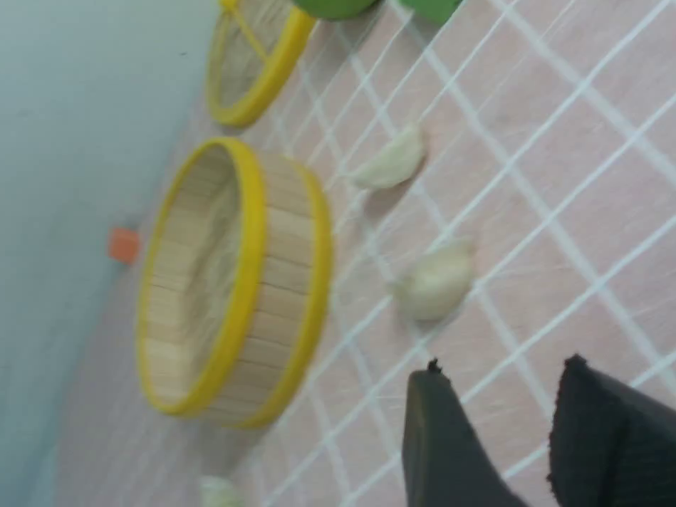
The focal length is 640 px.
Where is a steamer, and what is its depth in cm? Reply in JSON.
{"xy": [282, 280], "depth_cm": 41.5}
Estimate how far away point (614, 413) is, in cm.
9.3
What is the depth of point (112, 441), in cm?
79.9
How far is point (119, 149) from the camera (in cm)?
83.9
